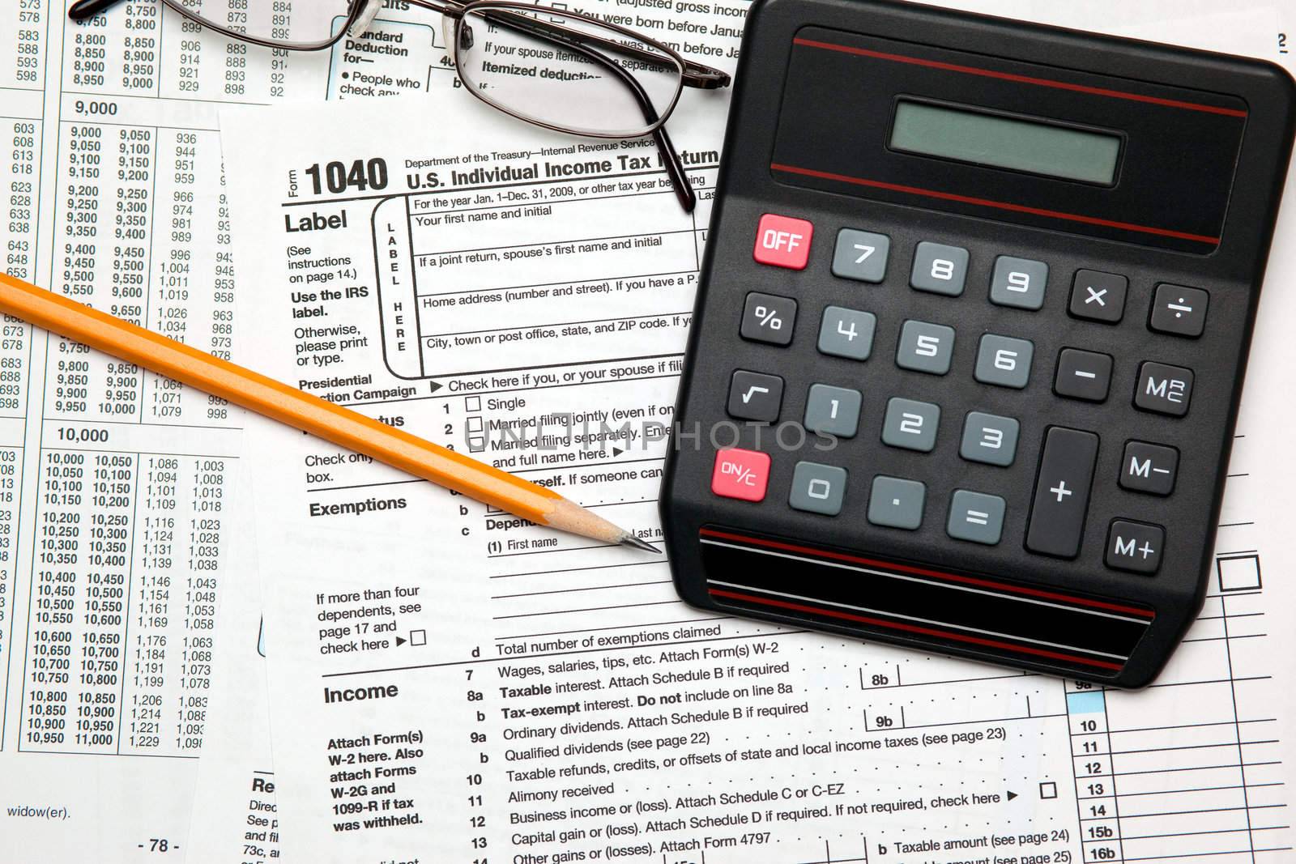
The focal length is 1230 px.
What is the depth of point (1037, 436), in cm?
21.5
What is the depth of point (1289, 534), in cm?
22.8
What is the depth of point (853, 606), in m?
0.22
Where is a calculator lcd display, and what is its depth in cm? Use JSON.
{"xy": [1004, 142], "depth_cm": 22.0}
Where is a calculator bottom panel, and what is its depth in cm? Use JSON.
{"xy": [920, 602], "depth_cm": 22.0}
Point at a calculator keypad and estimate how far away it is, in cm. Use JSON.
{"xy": [976, 427], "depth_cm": 21.5}
